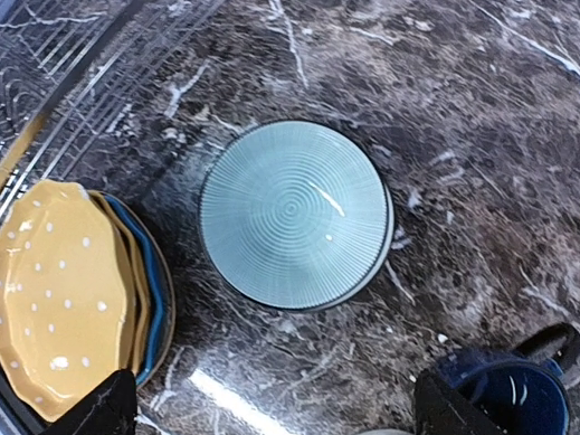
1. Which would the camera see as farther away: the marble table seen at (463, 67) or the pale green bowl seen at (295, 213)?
marble table
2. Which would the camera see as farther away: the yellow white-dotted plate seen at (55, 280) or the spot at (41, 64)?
spot at (41, 64)
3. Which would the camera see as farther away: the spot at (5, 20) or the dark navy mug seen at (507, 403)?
spot at (5, 20)
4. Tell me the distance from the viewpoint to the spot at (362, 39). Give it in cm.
31.6
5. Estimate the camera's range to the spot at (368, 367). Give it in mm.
268
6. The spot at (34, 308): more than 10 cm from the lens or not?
yep
